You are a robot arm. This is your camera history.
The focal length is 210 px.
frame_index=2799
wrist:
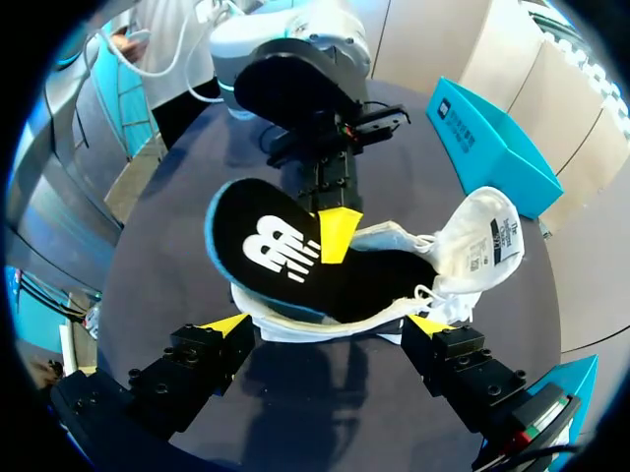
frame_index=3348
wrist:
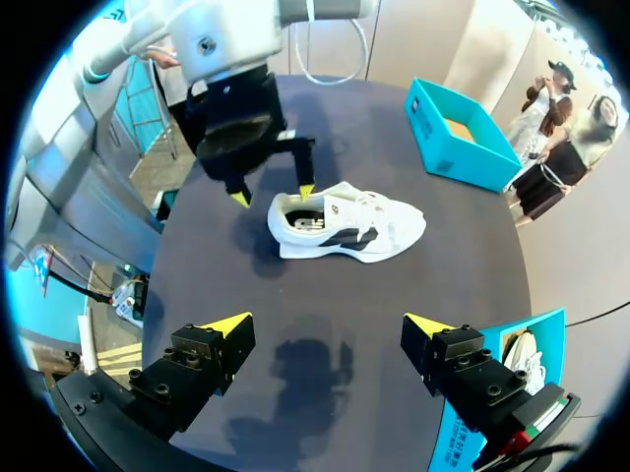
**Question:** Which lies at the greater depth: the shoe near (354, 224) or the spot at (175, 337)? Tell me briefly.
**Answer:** The shoe near (354, 224), I'd say.

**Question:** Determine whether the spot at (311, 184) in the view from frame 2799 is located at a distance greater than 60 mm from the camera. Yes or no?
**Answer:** Yes.

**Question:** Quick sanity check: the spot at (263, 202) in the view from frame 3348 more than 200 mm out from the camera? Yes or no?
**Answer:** Yes.

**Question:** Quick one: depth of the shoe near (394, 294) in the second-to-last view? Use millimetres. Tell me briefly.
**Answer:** Looks like 156 mm.

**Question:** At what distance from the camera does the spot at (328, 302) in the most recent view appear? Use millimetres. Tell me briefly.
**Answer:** 350 mm from the camera.

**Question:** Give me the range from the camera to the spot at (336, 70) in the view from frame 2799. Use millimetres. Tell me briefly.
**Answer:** Roughly 111 mm.

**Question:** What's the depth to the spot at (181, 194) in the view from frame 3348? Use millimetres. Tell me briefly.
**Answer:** It's about 421 mm away.

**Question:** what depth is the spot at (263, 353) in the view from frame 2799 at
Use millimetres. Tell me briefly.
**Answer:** About 196 mm.

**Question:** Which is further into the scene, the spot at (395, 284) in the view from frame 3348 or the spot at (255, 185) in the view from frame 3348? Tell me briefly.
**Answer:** The spot at (255, 185) in the view from frame 3348 is further.

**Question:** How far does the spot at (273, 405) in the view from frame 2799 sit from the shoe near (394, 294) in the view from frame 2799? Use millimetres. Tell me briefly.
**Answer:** 178 mm or so.

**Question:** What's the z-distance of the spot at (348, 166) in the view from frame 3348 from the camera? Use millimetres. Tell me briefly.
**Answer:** Approximately 475 mm.

